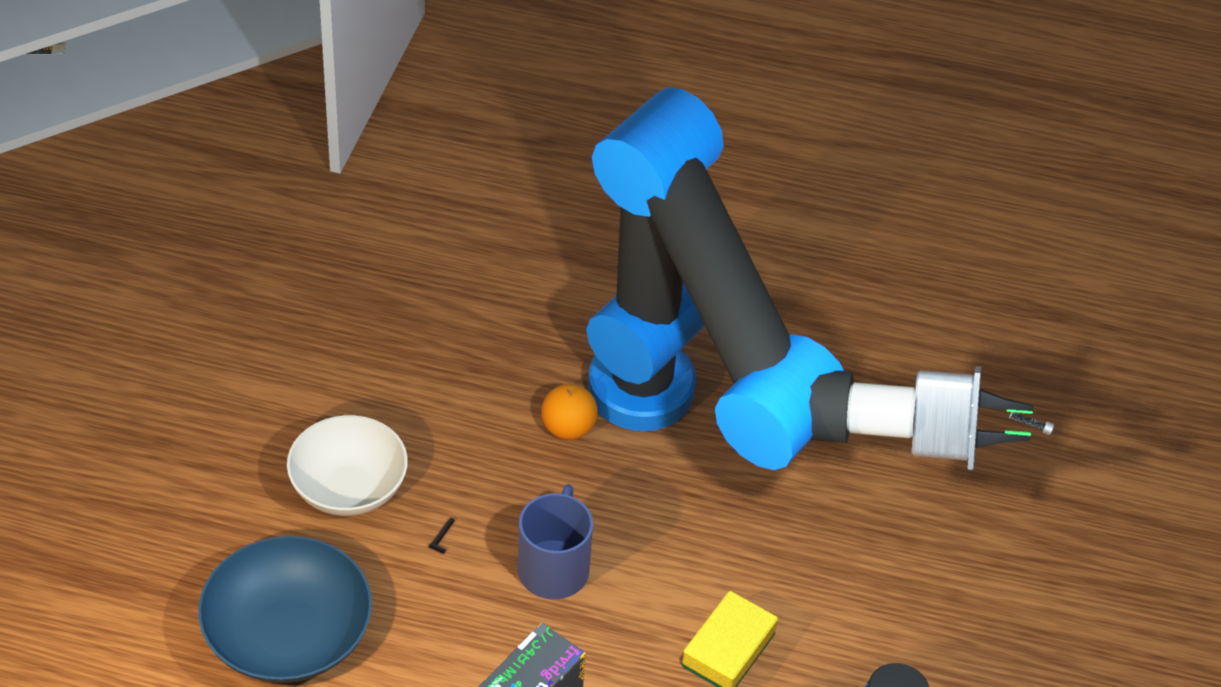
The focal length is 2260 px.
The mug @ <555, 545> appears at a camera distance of 2.58 m.
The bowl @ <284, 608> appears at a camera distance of 2.50 m.
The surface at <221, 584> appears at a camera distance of 2.49 m.
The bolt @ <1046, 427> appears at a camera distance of 2.30 m.
